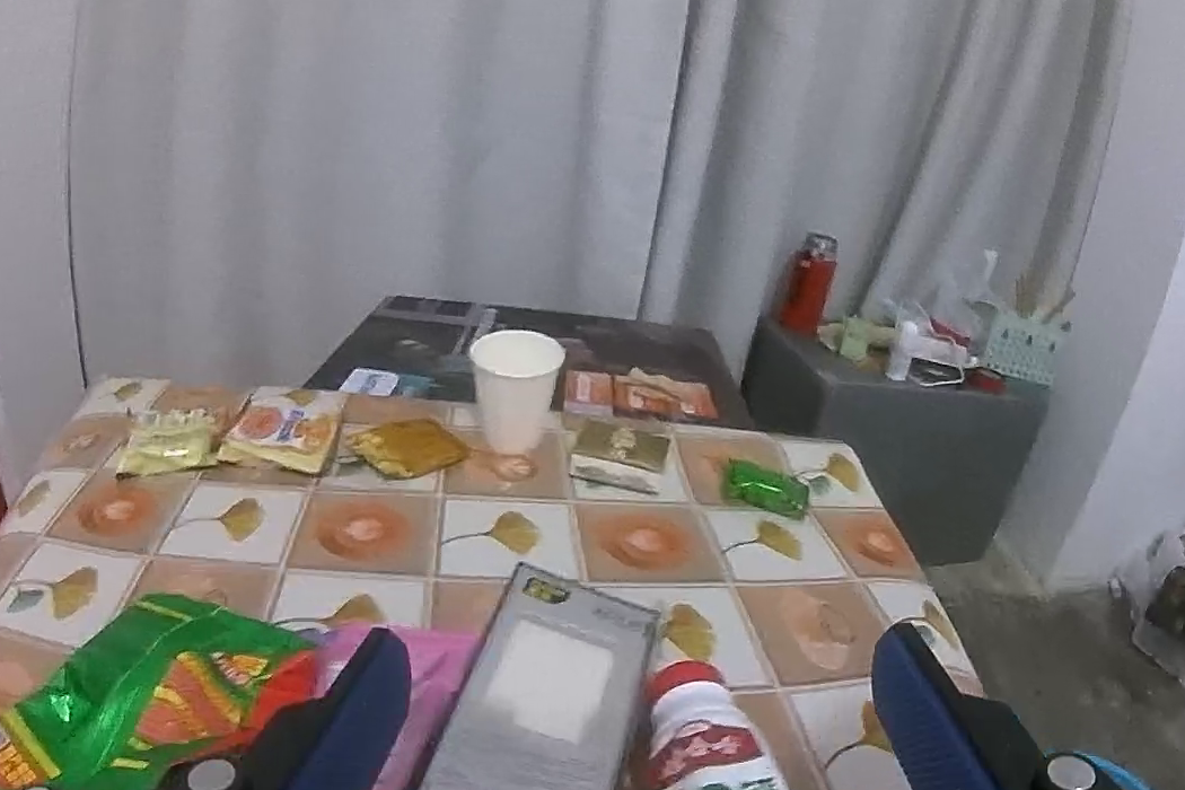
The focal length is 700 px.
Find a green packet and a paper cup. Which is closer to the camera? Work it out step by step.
Green packet: at (178, 678), depth ≈ 25.6 cm
Paper cup: at (511, 362), depth ≈ 53.6 cm
Depths: 25.6 < 53.6
Closer: green packet
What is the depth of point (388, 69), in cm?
95.7
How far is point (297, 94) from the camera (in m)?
0.938
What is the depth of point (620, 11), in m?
0.948
